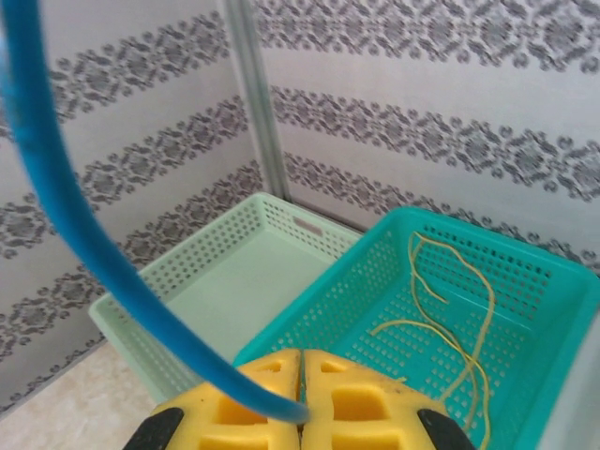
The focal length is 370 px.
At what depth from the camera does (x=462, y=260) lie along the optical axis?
50.3cm

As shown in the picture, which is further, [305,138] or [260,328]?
[305,138]

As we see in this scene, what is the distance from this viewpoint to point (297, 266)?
0.634 meters

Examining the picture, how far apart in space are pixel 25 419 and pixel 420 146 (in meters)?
0.654

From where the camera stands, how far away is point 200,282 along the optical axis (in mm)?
638

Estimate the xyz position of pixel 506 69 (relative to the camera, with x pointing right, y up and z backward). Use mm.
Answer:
(219, 169, -387)

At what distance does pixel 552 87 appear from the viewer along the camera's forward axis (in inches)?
14.46

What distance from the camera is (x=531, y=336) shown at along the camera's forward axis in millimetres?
464

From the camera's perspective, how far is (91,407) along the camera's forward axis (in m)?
0.491

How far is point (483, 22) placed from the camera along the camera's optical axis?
0.379 meters

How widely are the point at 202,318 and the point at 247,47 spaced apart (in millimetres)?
452

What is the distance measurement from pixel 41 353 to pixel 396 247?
1.874 feet

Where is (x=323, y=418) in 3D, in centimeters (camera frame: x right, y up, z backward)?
(0.4, -3.2, -6.1)

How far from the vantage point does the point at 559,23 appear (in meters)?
0.337

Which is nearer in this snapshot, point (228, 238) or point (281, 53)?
point (281, 53)

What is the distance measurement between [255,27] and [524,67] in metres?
0.414

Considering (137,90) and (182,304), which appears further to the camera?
(182,304)

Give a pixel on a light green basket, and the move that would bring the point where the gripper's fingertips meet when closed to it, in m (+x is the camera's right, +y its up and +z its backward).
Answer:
(225, 281), offset (-0.129, -0.055, -0.540)
